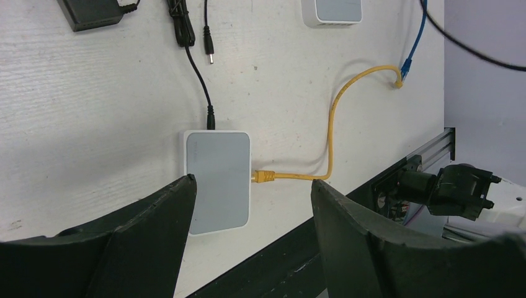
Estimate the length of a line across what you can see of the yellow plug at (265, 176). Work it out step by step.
True size ≈ 2.7 cm
Endpoints: (252, 176), (275, 177)
Size in the image = √((275 - 252)² + (177 - 176)²) = 23 px
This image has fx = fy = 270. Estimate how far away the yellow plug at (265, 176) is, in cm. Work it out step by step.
Distance from the camera = focal length · true size / size in the image = 270 · 2.7 / 23 = 31.7 cm
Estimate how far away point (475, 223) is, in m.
0.745
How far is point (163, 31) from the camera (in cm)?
24.4
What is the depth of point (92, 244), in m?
0.062
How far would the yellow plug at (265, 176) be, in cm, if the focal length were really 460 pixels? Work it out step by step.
Distance from the camera = focal length · true size / size in the image = 460 · 2.7 / 23 = 54.0 cm
